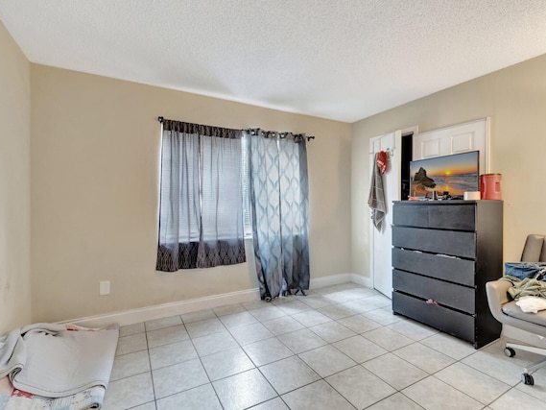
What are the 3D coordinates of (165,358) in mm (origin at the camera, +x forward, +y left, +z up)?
(2211, 863, -1240)

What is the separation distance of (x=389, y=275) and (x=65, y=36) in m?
3.95

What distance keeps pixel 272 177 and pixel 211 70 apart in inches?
56.5

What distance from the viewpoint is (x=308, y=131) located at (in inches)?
152

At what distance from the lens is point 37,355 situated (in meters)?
2.02

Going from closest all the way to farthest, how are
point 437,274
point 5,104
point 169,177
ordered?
point 5,104 < point 437,274 < point 169,177

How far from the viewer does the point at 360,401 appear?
1659mm

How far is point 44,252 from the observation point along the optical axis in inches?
101

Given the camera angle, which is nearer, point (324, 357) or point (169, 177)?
point (324, 357)

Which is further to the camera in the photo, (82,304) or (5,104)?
(82,304)

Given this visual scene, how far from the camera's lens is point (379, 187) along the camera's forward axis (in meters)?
3.47

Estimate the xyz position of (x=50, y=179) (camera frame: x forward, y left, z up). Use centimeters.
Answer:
(256, 204, 24)

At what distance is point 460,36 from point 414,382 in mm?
2534

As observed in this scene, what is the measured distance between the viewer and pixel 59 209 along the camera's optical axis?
259 centimetres

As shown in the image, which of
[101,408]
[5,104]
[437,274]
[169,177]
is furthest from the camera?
[169,177]

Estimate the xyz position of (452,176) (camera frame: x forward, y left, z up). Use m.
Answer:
(2.69, -1.85, 0.30)

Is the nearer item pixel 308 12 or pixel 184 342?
pixel 308 12

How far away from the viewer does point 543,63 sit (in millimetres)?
2184

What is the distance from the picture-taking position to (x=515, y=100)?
2.35 m

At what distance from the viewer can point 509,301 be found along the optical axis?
77.9 inches

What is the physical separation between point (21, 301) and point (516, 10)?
426 cm

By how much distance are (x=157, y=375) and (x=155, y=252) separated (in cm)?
130

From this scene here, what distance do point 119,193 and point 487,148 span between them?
3.68 m
